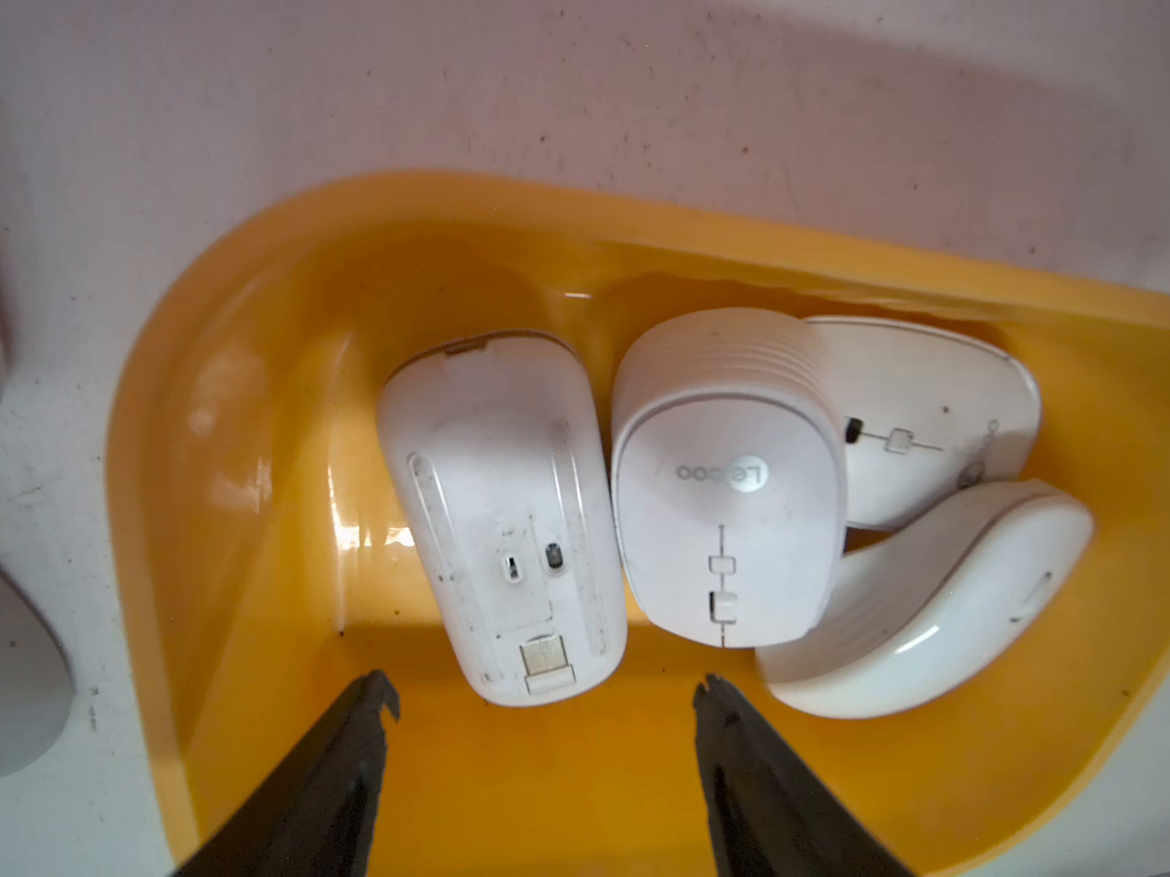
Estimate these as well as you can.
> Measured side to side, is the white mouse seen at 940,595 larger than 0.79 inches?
yes
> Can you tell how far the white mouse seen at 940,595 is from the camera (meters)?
about 0.133 meters
